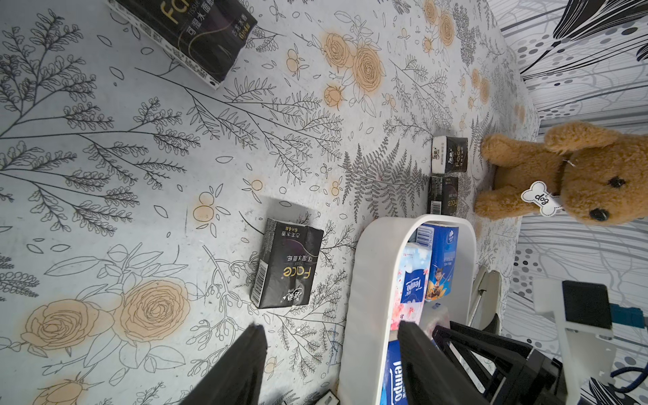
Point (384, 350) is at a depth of 0.20 m.
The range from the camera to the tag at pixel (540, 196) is 0.37 m.
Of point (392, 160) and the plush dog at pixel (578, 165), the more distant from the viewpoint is the plush dog at pixel (578, 165).
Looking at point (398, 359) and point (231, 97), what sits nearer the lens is point (231, 97).
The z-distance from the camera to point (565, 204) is 0.34 m.
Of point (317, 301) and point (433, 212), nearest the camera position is point (317, 301).
